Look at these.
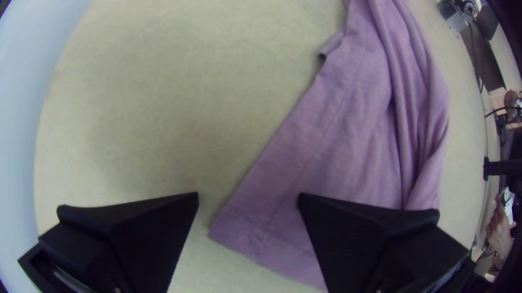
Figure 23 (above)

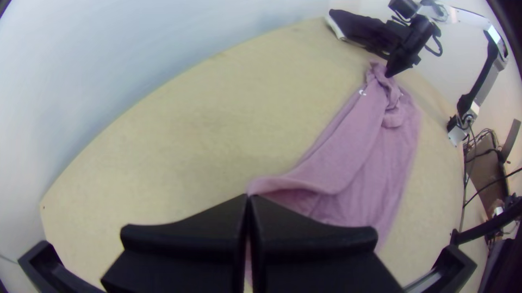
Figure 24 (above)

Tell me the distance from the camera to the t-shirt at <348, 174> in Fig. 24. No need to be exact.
257 mm.

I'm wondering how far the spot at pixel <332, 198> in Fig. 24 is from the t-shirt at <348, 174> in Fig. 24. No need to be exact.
49 mm.

